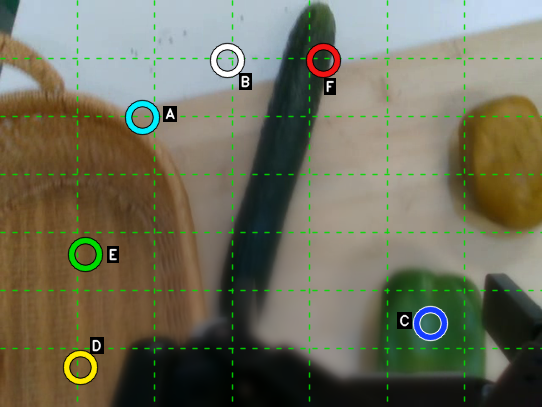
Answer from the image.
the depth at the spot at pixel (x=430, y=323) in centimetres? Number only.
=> 33.1
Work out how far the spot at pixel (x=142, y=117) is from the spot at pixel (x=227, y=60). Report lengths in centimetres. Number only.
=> 9.7
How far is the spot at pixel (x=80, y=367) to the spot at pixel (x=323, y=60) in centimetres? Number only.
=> 30.6
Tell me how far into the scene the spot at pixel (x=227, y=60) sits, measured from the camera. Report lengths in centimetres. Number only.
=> 48.8
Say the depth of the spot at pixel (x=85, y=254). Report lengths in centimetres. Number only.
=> 42.2
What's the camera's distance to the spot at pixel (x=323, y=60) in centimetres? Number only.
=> 41.9
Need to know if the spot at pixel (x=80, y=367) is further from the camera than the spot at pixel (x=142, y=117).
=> No
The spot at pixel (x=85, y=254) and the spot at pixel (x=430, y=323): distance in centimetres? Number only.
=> 27.3
